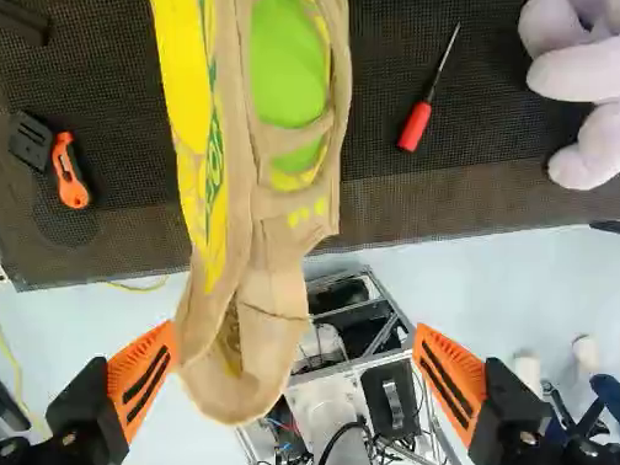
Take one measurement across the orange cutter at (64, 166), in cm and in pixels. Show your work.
True size ≈ 10.0 cm
Edges: (56, 136), (77, 209)
Apparent size = √((77 − 56)² + (209 − 136)²) = 76 px
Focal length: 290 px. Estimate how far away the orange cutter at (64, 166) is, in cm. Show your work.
Distance from the camera = focal length × true size ÷ apparent size = 290 × 10.0 ÷ 76 = 38.2 cm
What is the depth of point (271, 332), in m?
0.236
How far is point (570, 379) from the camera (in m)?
1.546
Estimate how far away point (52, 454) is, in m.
0.100
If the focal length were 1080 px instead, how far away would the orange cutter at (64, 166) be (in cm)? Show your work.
Distance from the camera = focal length × true size ÷ apparent size = 1080 × 10.0 ÷ 76 = 142.1 cm
